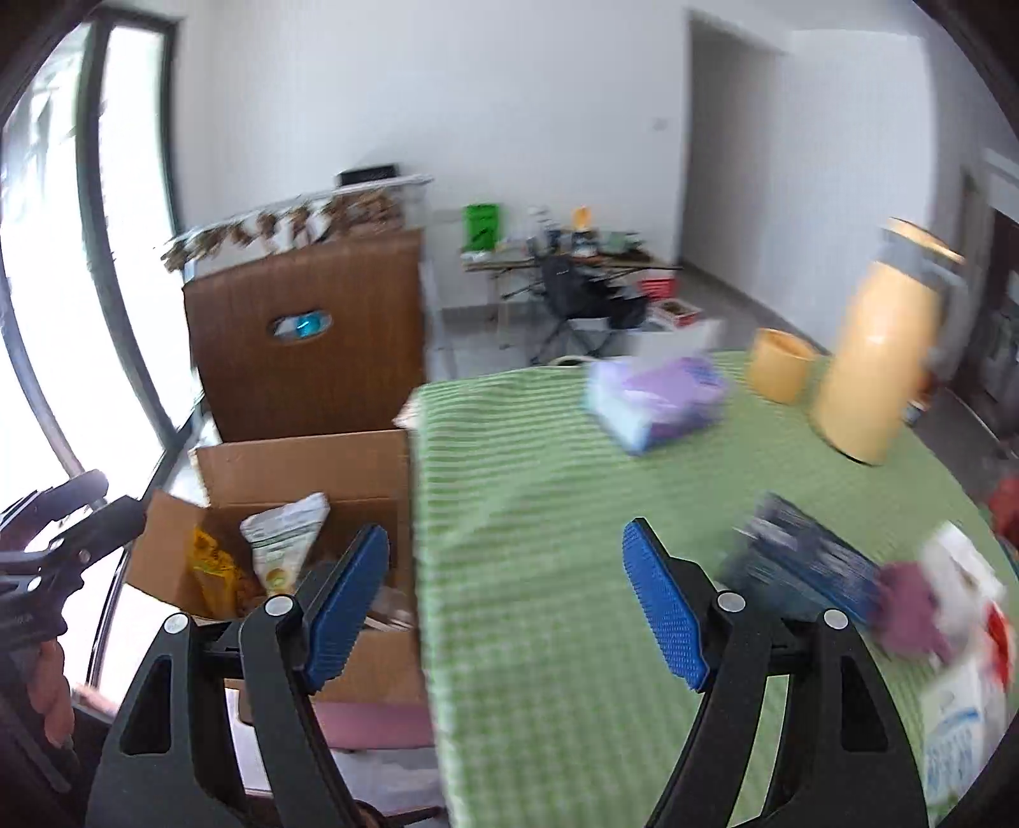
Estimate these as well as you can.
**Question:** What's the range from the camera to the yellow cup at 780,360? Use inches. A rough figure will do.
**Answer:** 17

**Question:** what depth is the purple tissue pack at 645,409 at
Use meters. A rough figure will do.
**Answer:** 0.36

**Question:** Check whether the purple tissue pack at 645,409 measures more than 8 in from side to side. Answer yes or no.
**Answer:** No

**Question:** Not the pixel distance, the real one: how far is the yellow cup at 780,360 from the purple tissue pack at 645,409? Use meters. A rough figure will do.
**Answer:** 0.26

